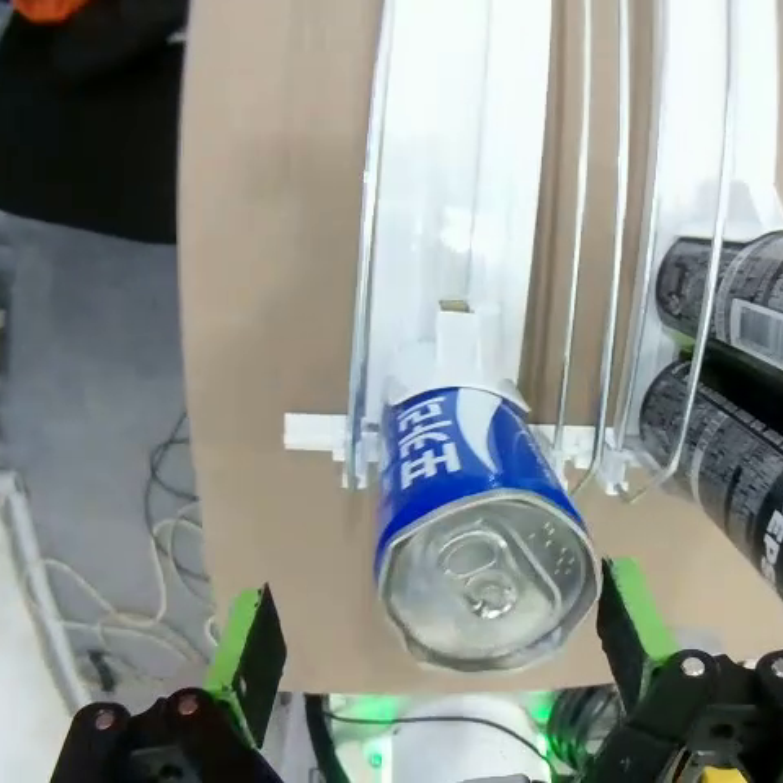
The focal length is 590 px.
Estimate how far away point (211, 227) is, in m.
0.233
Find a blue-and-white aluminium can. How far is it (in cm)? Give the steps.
Position in the image: (485, 555)
Edge pixels: (376, 568), (564, 491)
Size in the image = √((564 − 376)² + (568 − 491)²) = 203 px
Physical size ≈ 4.6 cm
Depth = focal length × physical size / size in the image = 590 × 4.6 / 203 = 13.4 cm
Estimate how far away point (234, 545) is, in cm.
28.4
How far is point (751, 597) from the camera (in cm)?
31.6
